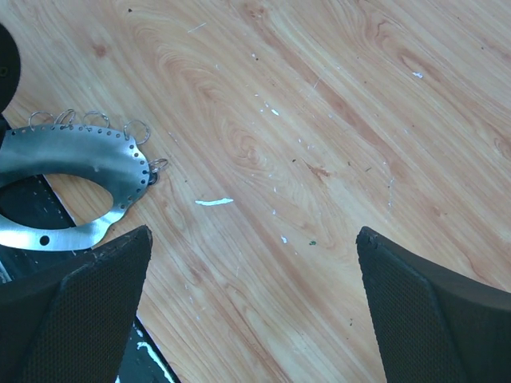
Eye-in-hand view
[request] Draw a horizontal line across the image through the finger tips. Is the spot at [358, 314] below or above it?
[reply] below
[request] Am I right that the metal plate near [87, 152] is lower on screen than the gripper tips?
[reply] no
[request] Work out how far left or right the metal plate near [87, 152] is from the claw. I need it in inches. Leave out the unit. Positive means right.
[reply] -6.5
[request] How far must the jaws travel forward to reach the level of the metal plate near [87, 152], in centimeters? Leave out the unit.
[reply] 15.6
